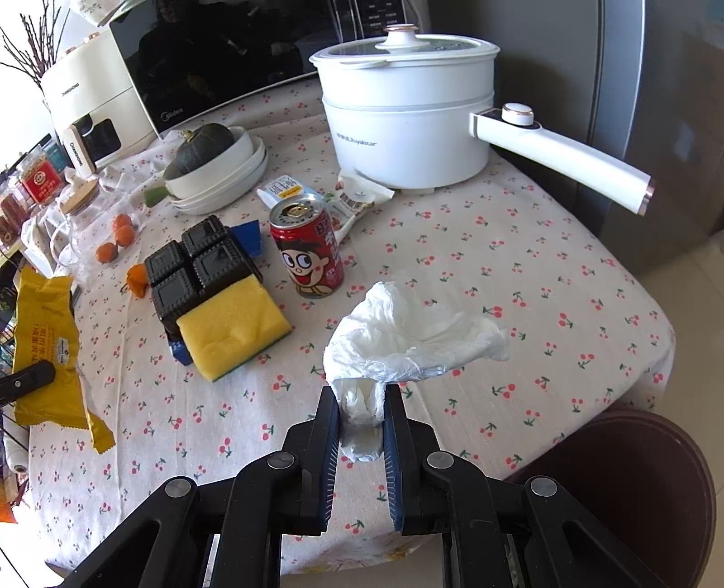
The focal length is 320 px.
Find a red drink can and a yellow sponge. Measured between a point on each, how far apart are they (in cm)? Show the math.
Red drink can: at (309, 251), depth ≈ 26.8 cm
Yellow sponge: at (232, 328), depth ≈ 26.3 cm
Offset across the image ≈ 9.4 cm
Depth offset = 26.8 − 26.3 = 0.5 cm
Distance = √(offset across the image² + depth offset²) = √(9.4² + 0.5²) = 9.4 cm
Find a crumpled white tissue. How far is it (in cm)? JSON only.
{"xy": [407, 334], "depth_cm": 11.8}
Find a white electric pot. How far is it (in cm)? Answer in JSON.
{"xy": [407, 122], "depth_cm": 31.6}
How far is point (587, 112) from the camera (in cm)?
31.7
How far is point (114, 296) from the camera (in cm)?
40.5
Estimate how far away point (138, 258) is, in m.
0.445
